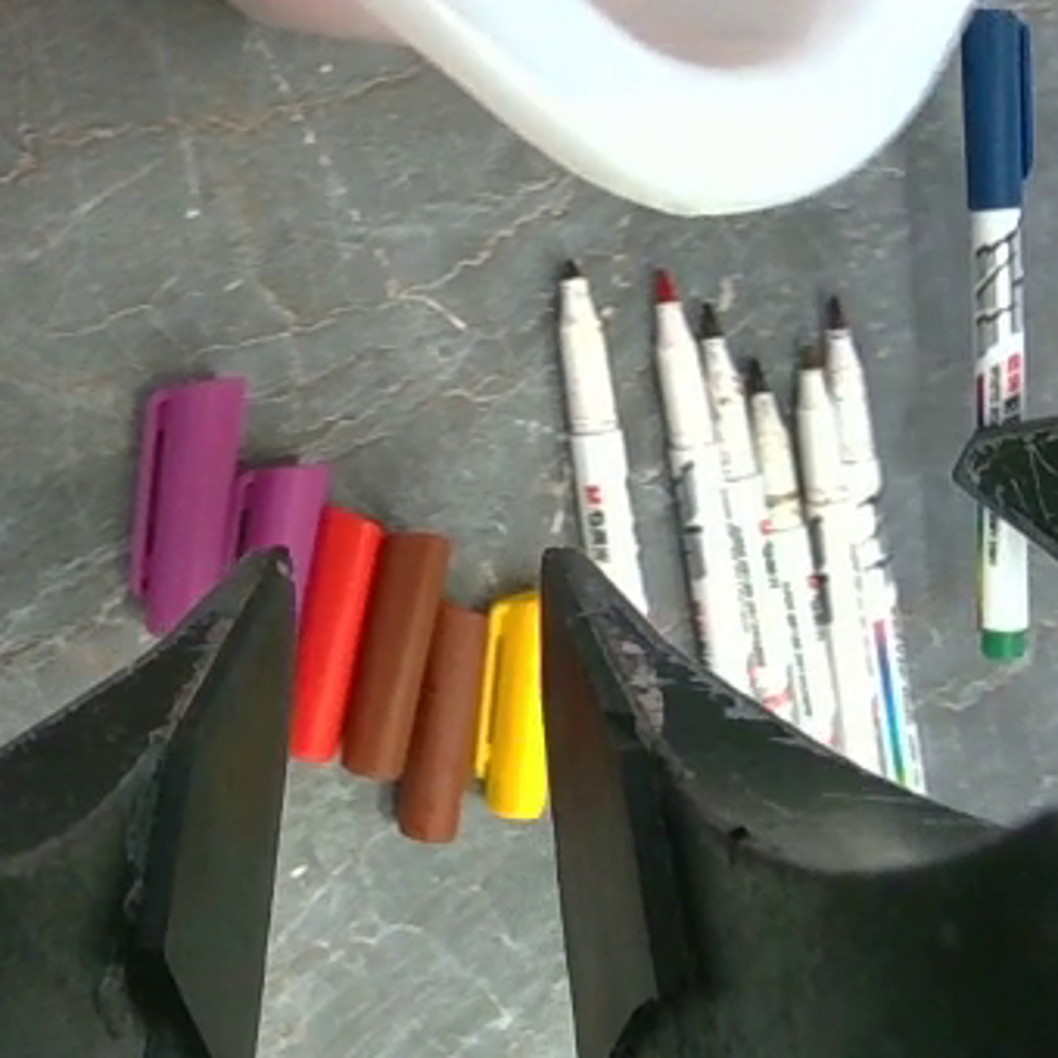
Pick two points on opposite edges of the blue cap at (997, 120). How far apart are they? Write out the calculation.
Physical size ≈ 4.0 cm
Endpoints: (997, 10), (997, 206)
Apparent size = 206 - 10 = 196 px
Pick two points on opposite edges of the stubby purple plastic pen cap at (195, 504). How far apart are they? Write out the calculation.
Physical size ≈ 1.5 cm
Endpoints: (139, 499), (232, 508)
Apparent size = √((232 - 139)² + (508 - 499)²) = 93 px
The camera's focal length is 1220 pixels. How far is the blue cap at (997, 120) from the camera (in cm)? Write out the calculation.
Depth = focal length · physical size / apparent size = 1220 · 4.0 / 196 = 24.9 cm
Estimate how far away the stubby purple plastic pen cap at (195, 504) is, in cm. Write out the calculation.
Depth = focal length · physical size / apparent size = 1220 · 1.5 / 93 = 19.7 cm
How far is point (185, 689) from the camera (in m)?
0.098
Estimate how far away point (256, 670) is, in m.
0.111
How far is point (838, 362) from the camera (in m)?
0.264
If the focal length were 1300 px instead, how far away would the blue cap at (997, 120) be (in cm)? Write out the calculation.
Depth = focal length · physical size / apparent size = 1300 · 4.0 / 196 = 26.5 cm
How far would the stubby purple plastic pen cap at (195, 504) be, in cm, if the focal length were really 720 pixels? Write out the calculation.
Depth = focal length · physical size / apparent size = 720 · 1.5 / 93 = 11.6 cm
